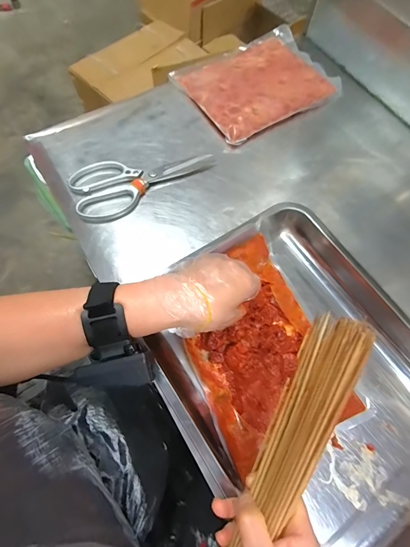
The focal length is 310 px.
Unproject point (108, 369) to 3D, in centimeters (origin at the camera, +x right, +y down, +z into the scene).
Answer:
(-8.9, 8.9, 28.8)

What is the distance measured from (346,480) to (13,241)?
1305mm

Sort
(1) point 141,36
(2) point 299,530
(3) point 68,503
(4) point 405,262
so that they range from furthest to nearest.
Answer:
(1) point 141,36, (4) point 405,262, (2) point 299,530, (3) point 68,503

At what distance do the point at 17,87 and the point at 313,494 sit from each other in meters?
2.041

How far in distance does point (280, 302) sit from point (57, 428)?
0.278 m

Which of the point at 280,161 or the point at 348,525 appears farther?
the point at 280,161

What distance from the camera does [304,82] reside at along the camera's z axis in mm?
563

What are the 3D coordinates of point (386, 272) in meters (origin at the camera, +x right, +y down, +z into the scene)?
(0.266, -0.002, 0.455)

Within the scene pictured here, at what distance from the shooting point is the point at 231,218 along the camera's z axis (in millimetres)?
467

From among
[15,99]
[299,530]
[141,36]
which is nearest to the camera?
[299,530]

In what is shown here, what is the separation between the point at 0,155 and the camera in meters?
1.351

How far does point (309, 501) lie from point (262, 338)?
0.179 meters

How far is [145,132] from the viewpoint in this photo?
53.1cm

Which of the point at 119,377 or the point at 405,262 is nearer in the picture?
the point at 119,377

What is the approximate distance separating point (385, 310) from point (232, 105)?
0.413 metres

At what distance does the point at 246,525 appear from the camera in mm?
236

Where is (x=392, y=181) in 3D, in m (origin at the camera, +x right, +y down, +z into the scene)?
(0.308, -0.151, 0.511)

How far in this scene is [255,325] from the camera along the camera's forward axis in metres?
0.377

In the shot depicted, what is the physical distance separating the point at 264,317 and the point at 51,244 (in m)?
1.115

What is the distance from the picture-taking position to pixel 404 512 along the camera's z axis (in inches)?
12.98

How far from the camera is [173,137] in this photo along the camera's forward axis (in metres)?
0.532

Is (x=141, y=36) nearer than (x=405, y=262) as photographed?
No

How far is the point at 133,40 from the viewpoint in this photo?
4.193 feet
